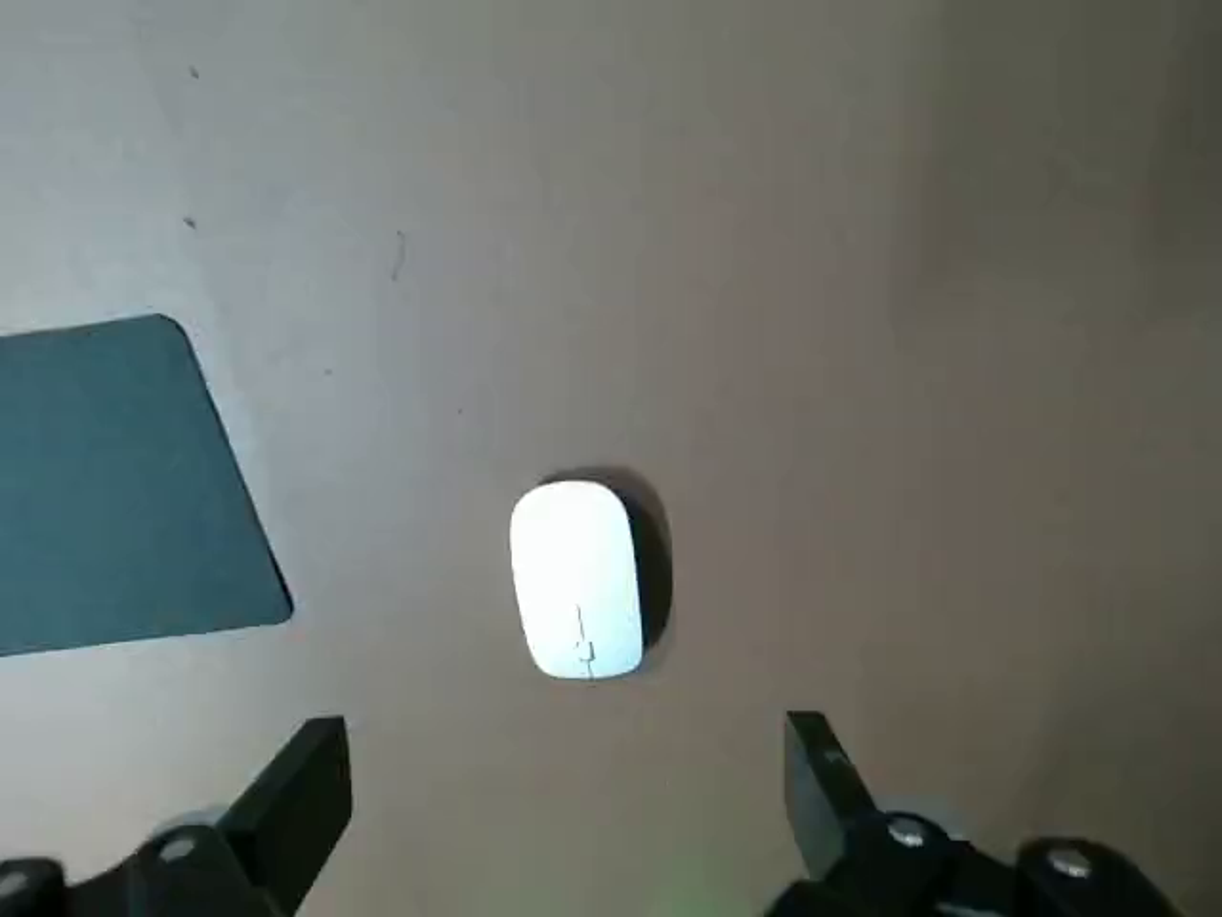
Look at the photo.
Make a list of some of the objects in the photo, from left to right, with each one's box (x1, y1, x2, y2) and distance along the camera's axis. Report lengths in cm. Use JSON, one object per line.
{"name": "dark green mouse pad", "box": [0, 315, 292, 655], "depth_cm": 35.6}
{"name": "white computer mouse", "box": [510, 481, 643, 680], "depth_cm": 34.5}

